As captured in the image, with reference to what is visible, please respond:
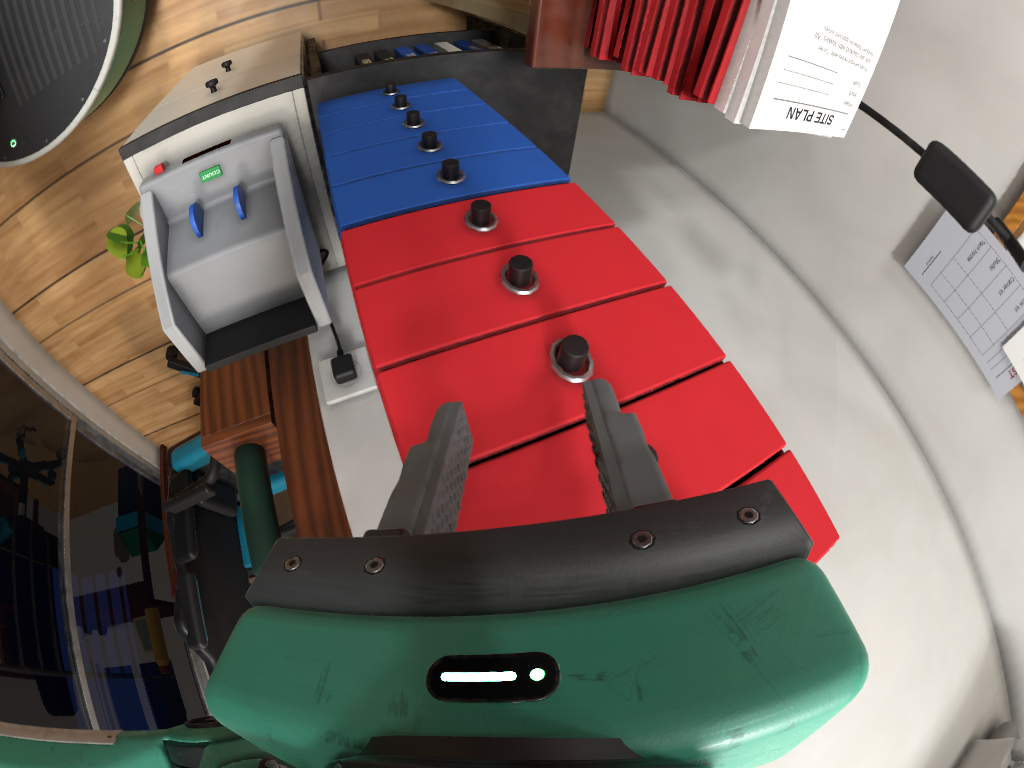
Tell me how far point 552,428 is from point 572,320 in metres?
0.076

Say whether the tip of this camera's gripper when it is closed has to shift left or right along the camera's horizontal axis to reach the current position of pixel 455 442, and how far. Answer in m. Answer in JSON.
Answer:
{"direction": "left", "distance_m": 0.025}

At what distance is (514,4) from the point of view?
50.4cm

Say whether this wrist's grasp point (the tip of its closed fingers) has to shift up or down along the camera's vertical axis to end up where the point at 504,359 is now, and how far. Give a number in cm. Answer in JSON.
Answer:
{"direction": "up", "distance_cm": 2.5}

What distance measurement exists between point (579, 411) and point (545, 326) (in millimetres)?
60

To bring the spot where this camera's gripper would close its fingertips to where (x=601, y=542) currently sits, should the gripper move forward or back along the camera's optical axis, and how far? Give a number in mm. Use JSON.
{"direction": "back", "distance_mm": 96}

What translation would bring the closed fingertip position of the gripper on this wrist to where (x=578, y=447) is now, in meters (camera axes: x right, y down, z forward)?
(0.029, 0.021, 0.044)

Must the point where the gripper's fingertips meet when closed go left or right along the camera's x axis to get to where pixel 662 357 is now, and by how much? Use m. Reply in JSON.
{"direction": "right", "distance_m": 0.087}

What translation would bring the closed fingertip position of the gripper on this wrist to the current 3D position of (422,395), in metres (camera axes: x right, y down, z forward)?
(-0.053, -0.005, 0.054)

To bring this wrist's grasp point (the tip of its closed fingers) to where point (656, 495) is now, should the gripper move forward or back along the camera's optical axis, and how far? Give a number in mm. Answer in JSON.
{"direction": "back", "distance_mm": 72}

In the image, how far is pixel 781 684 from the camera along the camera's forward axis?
0.035 m

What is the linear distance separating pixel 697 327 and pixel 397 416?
7.88 inches

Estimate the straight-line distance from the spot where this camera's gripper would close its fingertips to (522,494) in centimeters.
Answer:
5.1

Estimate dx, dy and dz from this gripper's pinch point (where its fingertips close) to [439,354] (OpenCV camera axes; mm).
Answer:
(-47, -28, 69)

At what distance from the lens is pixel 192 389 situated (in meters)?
1.483

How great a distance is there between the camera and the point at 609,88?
1.191 metres

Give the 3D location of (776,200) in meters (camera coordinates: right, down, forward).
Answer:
(0.664, -0.460, 0.820)

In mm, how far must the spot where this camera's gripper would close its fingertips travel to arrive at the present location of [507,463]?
47

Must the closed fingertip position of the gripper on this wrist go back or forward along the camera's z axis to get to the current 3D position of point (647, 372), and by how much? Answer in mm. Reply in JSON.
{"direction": "forward", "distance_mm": 73}

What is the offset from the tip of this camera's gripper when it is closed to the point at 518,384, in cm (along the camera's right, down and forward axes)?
(-0.2, -1.1, 6.2)
